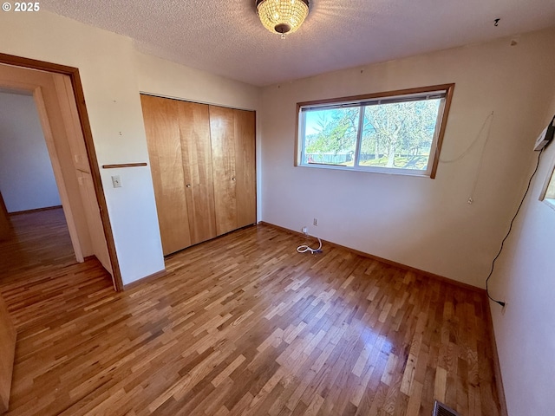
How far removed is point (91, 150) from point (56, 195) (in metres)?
4.66

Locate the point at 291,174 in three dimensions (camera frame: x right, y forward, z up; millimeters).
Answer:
(225, 3400, 525)

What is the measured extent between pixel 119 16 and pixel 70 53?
1.51 feet

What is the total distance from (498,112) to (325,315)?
7.56ft

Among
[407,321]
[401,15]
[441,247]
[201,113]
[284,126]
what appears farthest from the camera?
[284,126]

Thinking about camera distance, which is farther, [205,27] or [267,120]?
[267,120]

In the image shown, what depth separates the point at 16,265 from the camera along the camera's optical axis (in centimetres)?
257

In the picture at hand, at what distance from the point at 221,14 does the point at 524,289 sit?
8.61 ft

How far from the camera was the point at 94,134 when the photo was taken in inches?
69.9

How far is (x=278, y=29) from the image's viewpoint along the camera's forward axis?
144 cm

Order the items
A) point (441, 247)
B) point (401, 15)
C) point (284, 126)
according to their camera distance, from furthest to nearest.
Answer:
point (284, 126), point (441, 247), point (401, 15)

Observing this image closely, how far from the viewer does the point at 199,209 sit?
3.06 metres

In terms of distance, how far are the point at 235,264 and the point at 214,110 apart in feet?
6.82

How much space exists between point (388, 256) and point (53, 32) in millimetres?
3664

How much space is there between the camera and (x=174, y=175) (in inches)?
106

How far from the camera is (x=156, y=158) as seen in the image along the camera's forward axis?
2.50 metres

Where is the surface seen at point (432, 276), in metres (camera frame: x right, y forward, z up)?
(1.73, 2.41, -0.76)

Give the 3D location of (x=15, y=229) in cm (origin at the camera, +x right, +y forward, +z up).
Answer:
(-448, 369, -36)

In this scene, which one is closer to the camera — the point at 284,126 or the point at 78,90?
the point at 78,90

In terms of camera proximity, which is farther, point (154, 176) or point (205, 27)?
point (154, 176)

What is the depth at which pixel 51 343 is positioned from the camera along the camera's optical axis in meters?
1.57

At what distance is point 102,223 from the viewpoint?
1982 millimetres

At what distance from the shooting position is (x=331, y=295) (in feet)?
6.98
